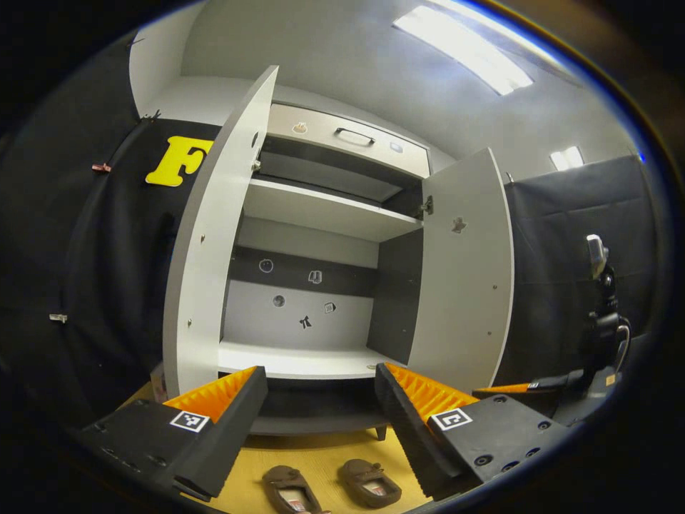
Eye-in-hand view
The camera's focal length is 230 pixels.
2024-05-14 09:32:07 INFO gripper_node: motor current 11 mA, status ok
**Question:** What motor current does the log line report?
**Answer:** 11 mA

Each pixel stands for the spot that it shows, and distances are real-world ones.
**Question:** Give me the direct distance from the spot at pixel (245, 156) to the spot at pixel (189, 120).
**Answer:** The spot at pixel (245, 156) and the spot at pixel (189, 120) sit about 1043 mm from each other.

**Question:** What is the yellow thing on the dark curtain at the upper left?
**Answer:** A letter F

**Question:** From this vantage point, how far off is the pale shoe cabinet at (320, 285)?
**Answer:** The estimated depth of the pale shoe cabinet at (320, 285) from the camera is 734 mm.

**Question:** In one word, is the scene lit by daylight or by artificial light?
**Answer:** Artificial

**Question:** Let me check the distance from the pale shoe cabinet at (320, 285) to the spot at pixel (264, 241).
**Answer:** As the crow flies, the pale shoe cabinet at (320, 285) to the spot at pixel (264, 241) is 243 mm.

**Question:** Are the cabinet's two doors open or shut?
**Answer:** Both are open

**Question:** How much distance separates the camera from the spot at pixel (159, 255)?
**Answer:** The spot at pixel (159, 255) appears at a camera distance of 739 mm.

